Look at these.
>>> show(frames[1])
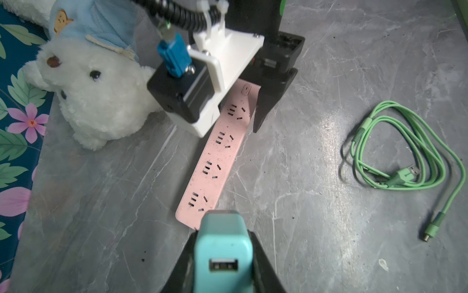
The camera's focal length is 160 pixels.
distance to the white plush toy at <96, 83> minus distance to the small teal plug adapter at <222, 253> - 4.8 inches
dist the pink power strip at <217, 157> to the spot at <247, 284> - 6.6 inches
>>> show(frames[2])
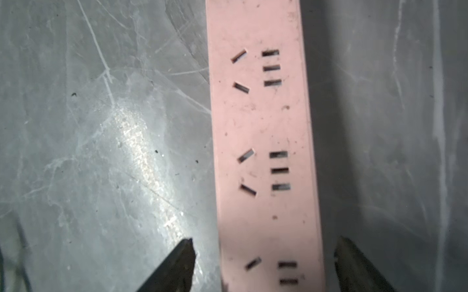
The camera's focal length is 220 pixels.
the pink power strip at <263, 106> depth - 3.5 inches
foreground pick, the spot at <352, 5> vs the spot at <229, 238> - the spot at <229, 238>
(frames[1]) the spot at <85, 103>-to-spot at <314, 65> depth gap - 3.2 inches
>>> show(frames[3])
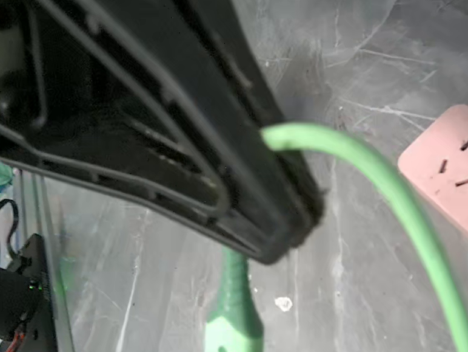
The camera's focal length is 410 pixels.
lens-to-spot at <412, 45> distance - 11.3 inches
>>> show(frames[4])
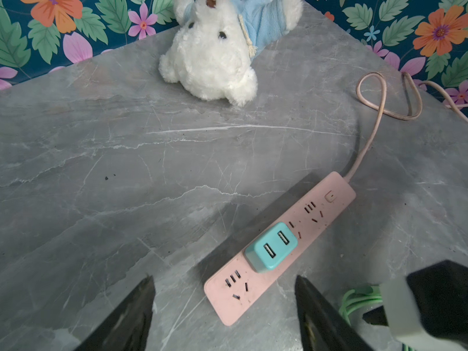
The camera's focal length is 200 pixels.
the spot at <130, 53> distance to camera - 13.7 inches
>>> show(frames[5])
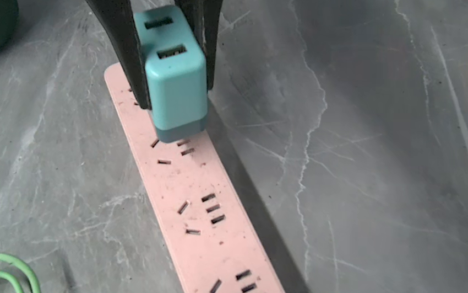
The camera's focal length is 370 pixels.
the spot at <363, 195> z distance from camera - 9.2 inches
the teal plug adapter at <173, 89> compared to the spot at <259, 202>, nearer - the teal plug adapter at <173, 89>
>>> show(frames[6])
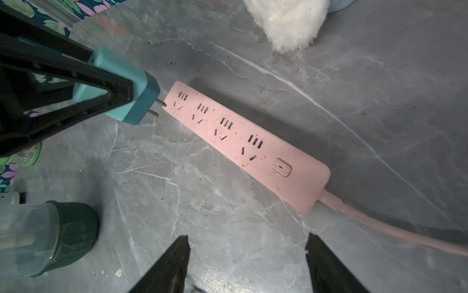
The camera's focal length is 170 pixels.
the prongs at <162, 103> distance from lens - 10.0 inches
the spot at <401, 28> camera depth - 6.4 inches
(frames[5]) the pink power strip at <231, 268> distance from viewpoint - 6.8 inches
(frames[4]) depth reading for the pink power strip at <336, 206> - 10.2 inches
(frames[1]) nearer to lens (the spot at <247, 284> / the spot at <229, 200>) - the spot at <247, 284>
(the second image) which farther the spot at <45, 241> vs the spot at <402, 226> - the spot at <45, 241>
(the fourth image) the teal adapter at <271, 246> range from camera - 7.0 inches
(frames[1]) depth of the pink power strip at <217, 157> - 9.1 inches
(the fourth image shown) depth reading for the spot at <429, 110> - 17.2 inches
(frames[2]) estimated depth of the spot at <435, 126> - 4.0 inches
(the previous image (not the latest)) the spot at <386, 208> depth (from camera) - 9.1 inches
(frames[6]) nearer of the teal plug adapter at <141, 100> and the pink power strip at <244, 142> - the teal plug adapter
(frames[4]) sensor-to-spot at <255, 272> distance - 8.1 inches
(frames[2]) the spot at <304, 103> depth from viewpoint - 3.3 inches
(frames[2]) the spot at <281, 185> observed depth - 3.4 inches
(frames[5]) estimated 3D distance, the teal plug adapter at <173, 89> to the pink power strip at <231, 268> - 3.2 inches
